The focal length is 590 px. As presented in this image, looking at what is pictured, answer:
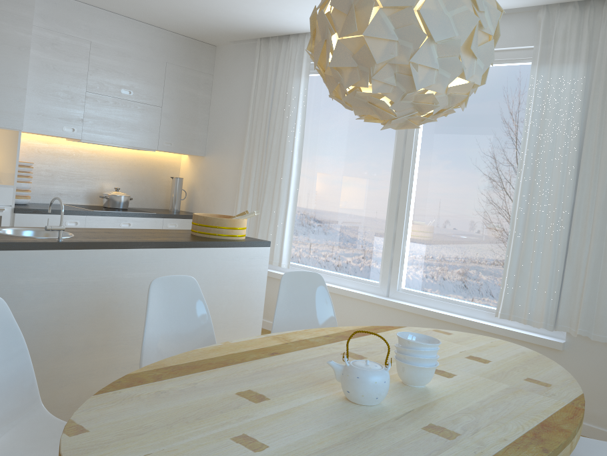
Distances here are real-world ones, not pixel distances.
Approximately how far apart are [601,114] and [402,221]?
1612mm

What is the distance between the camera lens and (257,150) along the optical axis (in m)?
5.54

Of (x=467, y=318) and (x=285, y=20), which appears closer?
(x=467, y=318)

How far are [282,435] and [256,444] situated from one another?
90mm

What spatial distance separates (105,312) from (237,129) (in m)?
3.03

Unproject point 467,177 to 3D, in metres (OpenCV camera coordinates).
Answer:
(1.21, -0.37, 4.37)

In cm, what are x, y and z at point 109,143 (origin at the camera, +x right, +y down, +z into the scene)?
(-176, -76, 527)

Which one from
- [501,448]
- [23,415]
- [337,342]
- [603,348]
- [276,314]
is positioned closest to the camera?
[501,448]

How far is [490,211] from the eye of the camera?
4262 millimetres

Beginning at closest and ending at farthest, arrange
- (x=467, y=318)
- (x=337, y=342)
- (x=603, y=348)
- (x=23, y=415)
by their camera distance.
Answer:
(x=23, y=415), (x=337, y=342), (x=603, y=348), (x=467, y=318)

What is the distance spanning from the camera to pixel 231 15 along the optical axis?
15.9 ft

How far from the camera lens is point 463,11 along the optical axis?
5.73 ft

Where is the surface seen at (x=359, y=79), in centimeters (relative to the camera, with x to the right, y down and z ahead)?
(18, -47, 183)

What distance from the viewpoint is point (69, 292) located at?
9.81 ft

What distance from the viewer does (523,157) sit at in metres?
3.99

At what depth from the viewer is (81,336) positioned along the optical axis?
10.1ft

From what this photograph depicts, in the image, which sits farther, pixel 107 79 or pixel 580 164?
pixel 107 79

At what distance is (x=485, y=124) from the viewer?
14.1 feet

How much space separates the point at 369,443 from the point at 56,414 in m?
2.11

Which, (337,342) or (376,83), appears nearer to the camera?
(376,83)

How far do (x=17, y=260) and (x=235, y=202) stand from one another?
306 centimetres

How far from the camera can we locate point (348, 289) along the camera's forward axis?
493 cm

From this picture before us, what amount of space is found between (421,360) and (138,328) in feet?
6.27
